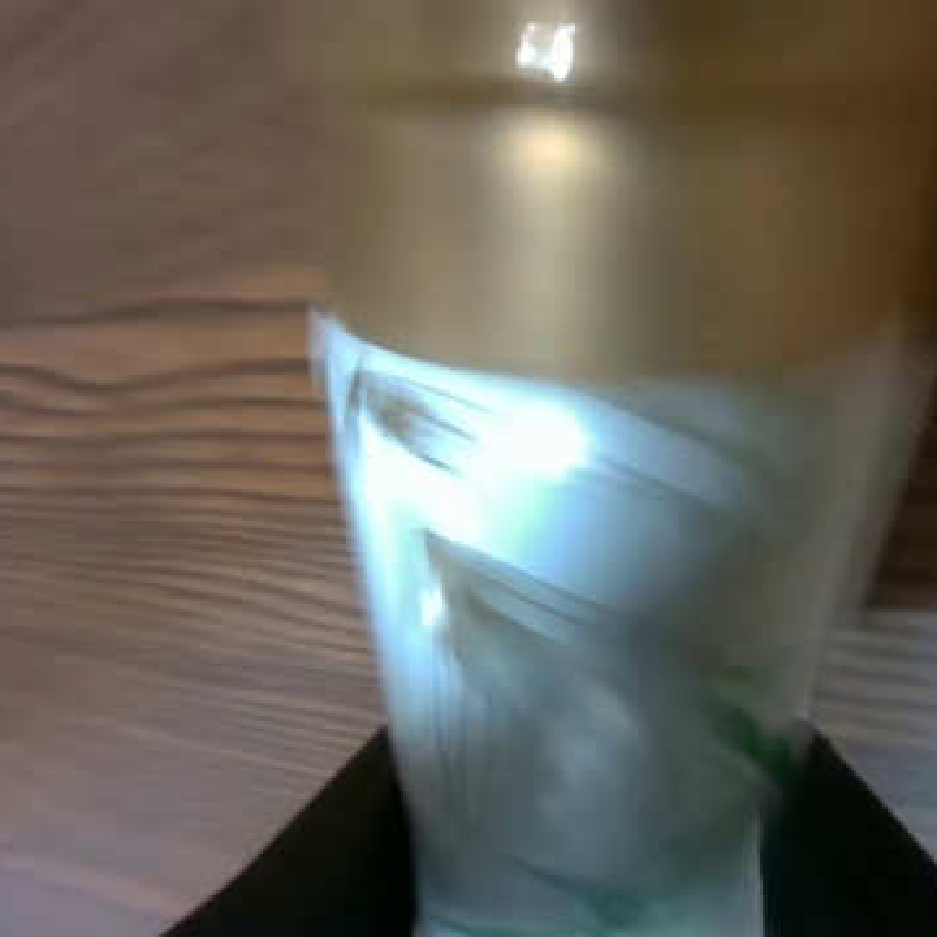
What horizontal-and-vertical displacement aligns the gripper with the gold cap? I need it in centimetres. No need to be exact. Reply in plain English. The sideways and vertical offset from the gripper's axis to the gold cap is 1 centimetre to the right and 6 centimetres up.
